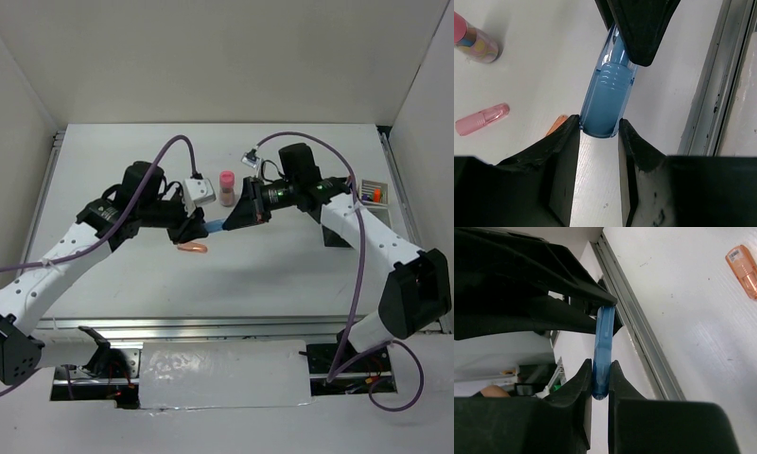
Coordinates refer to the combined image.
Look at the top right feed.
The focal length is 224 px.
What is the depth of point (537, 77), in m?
0.378
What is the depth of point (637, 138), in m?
0.103
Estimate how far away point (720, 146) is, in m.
0.366
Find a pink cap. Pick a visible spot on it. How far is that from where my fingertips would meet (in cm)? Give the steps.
Where the fingertips would meet: at (598, 122), depth ~ 14.9 cm
Pink cap: at (481, 120), depth ~ 35.7 cm
Ahead = object depth - fingertip depth = 35.7 - 14.9 = 20.8 cm
Right of the fingertips ~ -19.8 cm
Down from the fingertips ~ 2.0 cm
Distance = sqrt(ahead**2 + right**2 + down**2) = sqrt(20.8**2 + (-19.8)**2 + 2.0**2) = 28.8 cm
